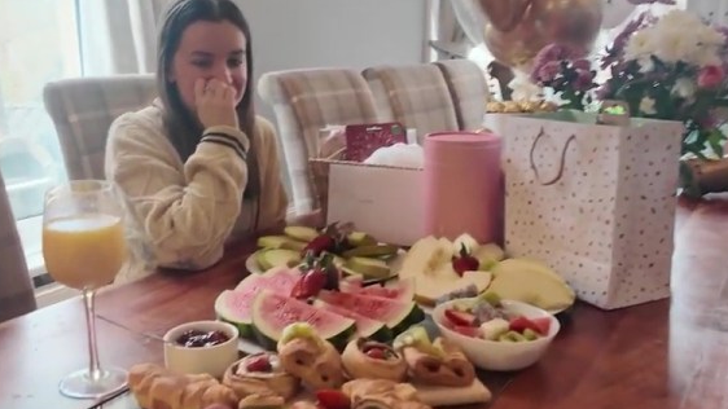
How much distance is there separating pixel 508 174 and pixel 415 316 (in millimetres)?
268

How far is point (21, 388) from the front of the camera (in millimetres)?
724

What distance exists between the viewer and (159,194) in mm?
1229

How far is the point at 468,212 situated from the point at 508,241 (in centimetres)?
7

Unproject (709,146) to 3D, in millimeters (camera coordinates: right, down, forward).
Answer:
(508, -85, 1134)

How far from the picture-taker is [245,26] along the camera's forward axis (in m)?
1.48

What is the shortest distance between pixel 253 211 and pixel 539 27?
2.33ft

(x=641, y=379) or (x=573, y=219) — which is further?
(x=573, y=219)

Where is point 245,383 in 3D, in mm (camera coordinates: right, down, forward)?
(-106, 160, 664)

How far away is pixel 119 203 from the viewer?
85 cm

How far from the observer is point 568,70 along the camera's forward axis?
1010 millimetres

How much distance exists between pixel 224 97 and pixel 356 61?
7.69 feet

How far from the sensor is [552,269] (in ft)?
3.22

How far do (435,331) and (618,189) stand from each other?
0.89 feet

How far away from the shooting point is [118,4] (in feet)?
7.29

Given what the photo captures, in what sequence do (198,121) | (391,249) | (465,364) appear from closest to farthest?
(465,364)
(391,249)
(198,121)

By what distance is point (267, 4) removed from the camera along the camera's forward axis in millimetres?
2927

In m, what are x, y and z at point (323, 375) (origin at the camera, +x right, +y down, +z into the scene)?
(-0.04, 0.16, 0.69)

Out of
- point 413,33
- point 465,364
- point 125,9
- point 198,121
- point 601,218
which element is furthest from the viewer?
point 413,33

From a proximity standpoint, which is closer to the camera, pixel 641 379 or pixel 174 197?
pixel 641 379

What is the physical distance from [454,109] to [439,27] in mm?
1715

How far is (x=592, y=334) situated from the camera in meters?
0.87
